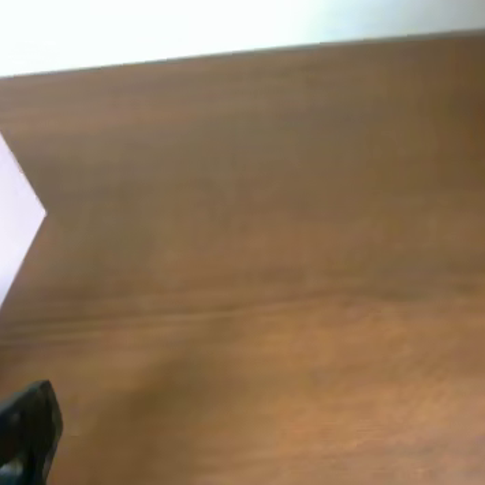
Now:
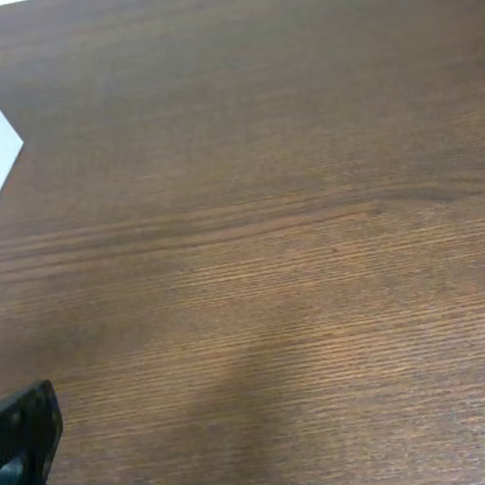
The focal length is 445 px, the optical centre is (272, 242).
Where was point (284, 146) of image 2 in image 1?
[273, 239]
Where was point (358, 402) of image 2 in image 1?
[322, 469]
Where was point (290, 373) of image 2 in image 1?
[268, 441]
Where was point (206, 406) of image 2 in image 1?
[199, 466]
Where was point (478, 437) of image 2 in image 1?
out of view
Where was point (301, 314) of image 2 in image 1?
[280, 391]
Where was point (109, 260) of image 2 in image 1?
[120, 330]
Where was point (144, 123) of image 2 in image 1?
[153, 206]
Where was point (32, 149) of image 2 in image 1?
[52, 220]
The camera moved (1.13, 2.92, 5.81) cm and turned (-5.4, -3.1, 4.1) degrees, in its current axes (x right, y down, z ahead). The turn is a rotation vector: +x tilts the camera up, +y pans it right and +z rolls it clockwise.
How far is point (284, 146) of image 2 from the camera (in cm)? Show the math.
In image 1: (273, 239)
Lens distortion: small
With the camera's turn undone = (273, 239) rotated by (5.4, 3.1, -4.1) degrees = (295, 196)
Disparity in y = 196 − 146 = 50 px
Pixels from centre = 196 − 242 = -46 px
Depth = (focal length × move down − pixels from centre × move ahead) ÷ disparity = (445 × 2.92 − (-46) × 5.81) ÷ 50 = (1299.4 − (-267.26)) ÷ 50 = 1566.66 ÷ 50 = 31.3 cm
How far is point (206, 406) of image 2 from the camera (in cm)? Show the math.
In image 1: (199, 466)
Lens distortion: small
With the camera's turn undone = (199, 466) rotated by (5.4, 3.1, -4.1) degrees = (240, 418)
Disparity in x = 240 − 206 = 34 px
Pixels from centre = 240 − 272 = -32 px
Depth = (focal length × move right − pixels from centre × move ahead) ÷ disparity = (445 × 1.13 − (-32) × 5.81) ÷ 34 = (502.85 − (-185.92)) ÷ 34 = 688.77 ÷ 34 = 20.3 cm
